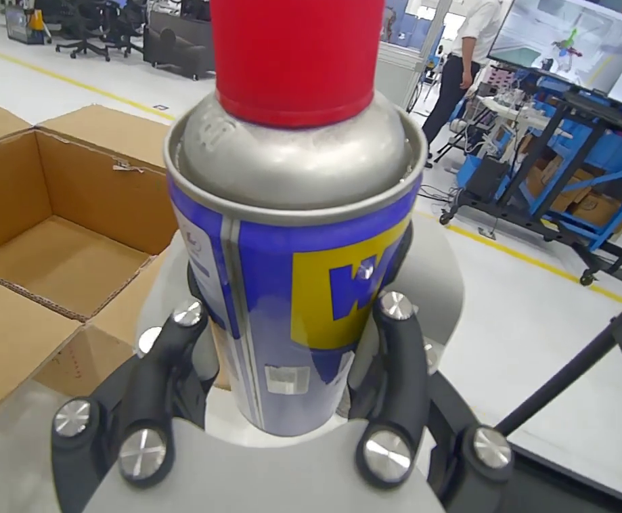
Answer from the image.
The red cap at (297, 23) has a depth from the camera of 5 centimetres.
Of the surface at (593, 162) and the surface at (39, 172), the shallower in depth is the surface at (39, 172).
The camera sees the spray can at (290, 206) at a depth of 7 centimetres.
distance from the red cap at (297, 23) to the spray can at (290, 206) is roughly 3 centimetres
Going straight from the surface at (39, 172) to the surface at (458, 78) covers 335 centimetres.
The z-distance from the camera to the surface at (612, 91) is 186 centimetres.
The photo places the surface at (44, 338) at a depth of 20 centimetres.
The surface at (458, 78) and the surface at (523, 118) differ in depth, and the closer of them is the surface at (523, 118).
